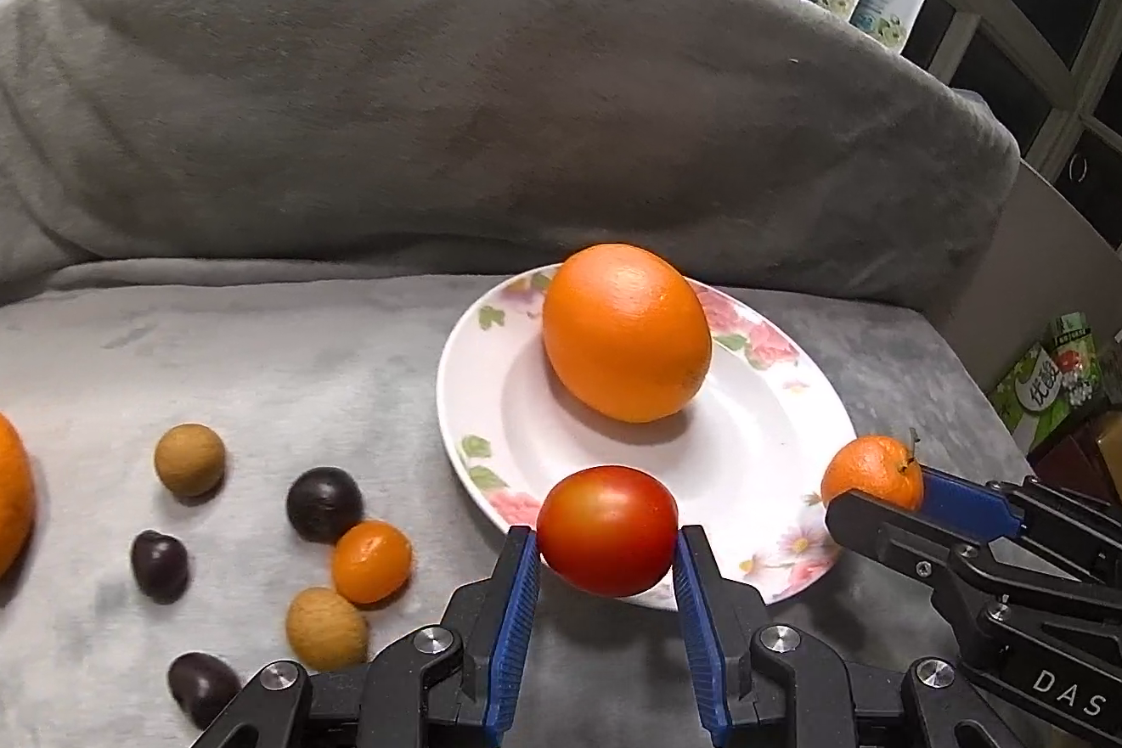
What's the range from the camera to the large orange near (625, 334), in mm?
189 millimeters

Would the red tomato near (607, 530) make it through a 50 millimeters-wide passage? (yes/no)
Yes

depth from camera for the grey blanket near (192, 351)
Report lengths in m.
0.186 meters

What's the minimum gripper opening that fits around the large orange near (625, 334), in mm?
66 millimeters

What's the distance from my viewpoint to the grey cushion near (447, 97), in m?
0.191 meters

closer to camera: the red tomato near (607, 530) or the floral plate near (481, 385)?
The red tomato

